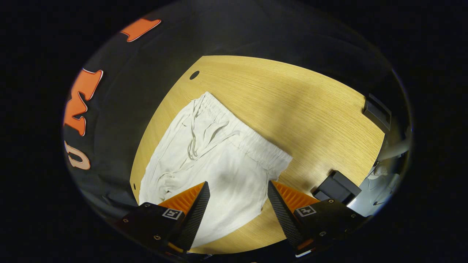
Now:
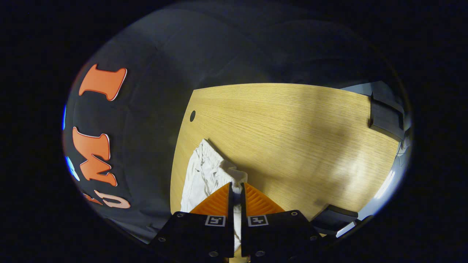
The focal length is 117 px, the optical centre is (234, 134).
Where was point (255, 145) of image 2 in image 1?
[267, 103]
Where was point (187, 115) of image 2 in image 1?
[187, 74]
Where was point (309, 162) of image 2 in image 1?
[317, 124]
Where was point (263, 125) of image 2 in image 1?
[279, 89]
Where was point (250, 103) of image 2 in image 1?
[269, 72]
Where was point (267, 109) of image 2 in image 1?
[285, 79]
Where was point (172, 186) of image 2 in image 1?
[140, 148]
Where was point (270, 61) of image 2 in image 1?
[283, 56]
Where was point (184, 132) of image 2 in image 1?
[178, 89]
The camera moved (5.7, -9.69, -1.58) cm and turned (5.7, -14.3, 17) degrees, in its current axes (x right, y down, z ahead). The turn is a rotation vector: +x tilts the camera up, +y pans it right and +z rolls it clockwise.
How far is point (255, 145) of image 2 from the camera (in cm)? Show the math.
In image 1: (267, 103)
Lens distortion: too large to triangulate
Depth ≈ 22.1 cm
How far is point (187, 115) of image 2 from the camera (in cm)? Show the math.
In image 1: (187, 74)
Lens distortion: too large to triangulate
Depth ≈ 51.2 cm
